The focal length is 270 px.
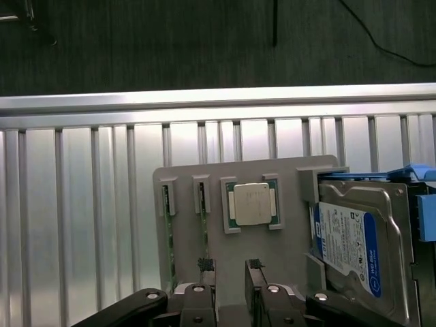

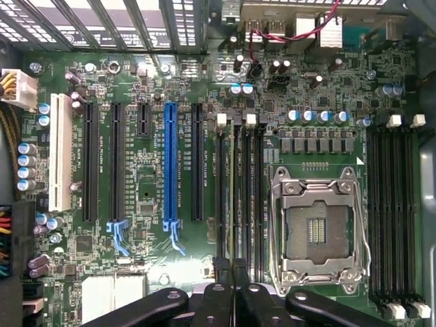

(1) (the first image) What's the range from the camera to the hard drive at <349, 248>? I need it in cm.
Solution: About 21.5 cm
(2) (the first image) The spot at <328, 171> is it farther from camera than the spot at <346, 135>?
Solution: No
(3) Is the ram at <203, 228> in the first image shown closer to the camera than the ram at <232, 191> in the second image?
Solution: No
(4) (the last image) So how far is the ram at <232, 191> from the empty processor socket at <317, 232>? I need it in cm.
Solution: About 7.7 cm
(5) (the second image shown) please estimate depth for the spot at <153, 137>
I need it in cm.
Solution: About 21.2 cm
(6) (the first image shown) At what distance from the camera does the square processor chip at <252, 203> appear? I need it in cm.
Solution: About 28.2 cm
